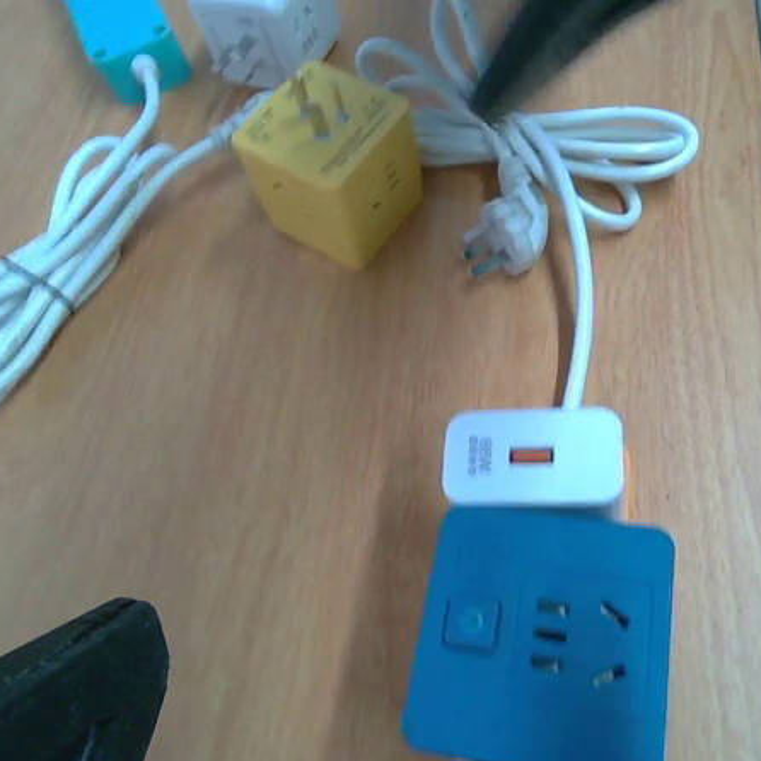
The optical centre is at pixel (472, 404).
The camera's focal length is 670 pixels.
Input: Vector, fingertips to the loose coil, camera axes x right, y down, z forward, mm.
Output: (59, -156, 219)
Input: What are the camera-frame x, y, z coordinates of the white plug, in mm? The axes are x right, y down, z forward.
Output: (17, 15, 185)
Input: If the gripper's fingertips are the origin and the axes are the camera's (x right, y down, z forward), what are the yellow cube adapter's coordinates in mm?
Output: (-61, -135, 185)
